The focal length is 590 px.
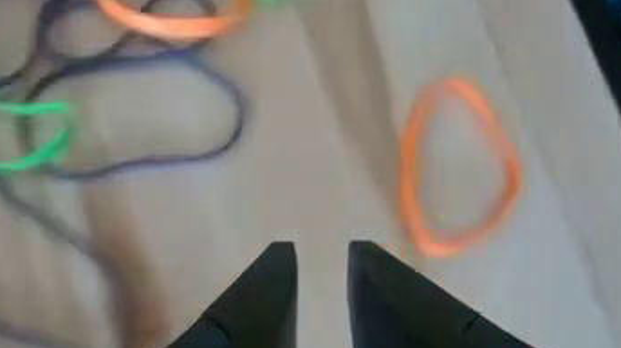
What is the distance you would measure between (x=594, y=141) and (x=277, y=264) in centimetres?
20.7

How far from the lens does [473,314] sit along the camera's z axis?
77 mm

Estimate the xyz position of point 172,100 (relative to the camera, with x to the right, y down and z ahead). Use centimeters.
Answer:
(-4.7, -2.5, 19.7)

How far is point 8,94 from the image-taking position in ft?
0.587

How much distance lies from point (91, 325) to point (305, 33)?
12.7 cm

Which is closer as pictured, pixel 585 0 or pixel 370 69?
pixel 370 69

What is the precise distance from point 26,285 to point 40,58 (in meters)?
0.073

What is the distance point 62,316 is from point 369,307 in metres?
0.117

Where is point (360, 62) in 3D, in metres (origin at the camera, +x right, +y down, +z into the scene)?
(0.019, -0.043, 0.226)

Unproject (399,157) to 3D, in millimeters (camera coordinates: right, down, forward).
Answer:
(33, -6, 221)

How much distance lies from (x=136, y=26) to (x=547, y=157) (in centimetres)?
16.9

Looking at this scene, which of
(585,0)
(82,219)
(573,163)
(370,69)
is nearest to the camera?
(82,219)

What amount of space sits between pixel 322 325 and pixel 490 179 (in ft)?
0.294

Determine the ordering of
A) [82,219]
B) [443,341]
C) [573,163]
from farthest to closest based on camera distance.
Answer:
1. [573,163]
2. [82,219]
3. [443,341]

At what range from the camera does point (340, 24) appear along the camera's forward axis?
227mm

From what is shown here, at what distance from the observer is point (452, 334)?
71 millimetres

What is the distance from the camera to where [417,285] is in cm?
8.6

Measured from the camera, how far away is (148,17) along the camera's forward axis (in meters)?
0.196

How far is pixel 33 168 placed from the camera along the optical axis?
0.176m

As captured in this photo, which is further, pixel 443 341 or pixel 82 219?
pixel 82 219

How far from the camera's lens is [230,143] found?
0.200 metres

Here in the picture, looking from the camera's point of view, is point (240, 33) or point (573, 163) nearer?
point (240, 33)

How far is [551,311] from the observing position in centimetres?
22.7
